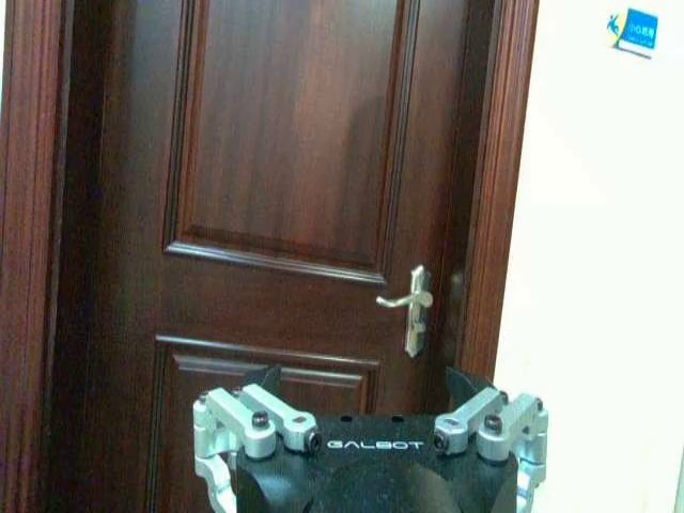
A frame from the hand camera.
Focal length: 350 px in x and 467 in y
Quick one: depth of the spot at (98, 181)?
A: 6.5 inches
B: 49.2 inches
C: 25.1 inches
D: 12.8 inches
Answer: C
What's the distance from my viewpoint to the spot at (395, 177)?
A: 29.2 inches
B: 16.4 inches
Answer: A
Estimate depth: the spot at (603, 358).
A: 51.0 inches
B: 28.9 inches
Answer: B
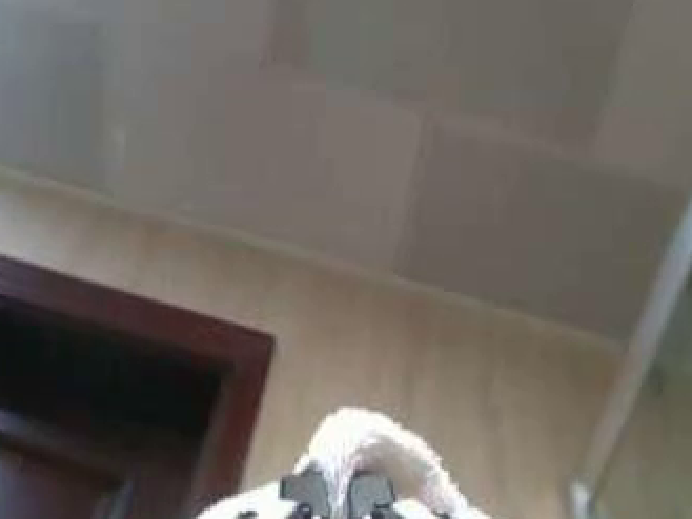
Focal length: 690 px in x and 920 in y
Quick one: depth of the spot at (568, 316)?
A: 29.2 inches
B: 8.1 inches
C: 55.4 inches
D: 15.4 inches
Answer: C
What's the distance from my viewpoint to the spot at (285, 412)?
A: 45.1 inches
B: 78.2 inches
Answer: A
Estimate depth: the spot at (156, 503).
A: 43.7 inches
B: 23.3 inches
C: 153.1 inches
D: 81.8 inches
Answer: A
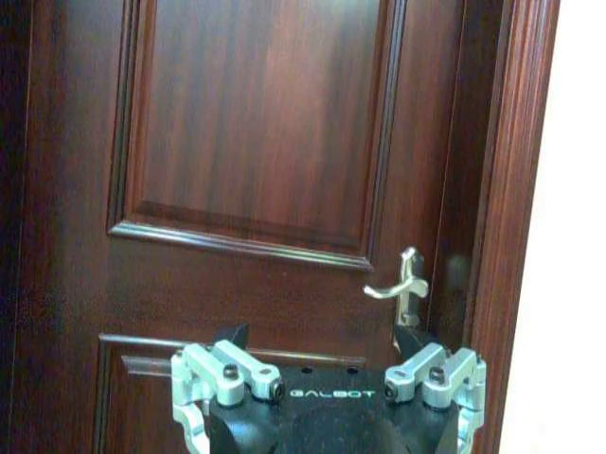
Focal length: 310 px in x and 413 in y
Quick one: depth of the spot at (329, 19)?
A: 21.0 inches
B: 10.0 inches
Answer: A
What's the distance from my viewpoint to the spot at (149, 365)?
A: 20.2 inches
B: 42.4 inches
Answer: A
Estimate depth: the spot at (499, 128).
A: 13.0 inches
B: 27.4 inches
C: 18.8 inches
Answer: C
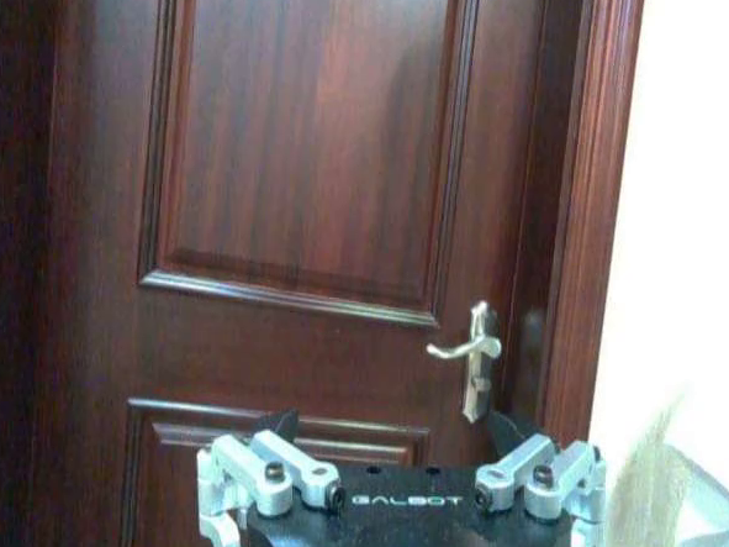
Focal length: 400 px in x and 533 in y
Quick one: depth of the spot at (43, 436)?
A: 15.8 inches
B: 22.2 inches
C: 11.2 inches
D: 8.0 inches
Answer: B
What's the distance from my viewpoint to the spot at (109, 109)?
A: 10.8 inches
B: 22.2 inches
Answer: B
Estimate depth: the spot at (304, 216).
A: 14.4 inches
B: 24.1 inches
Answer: B
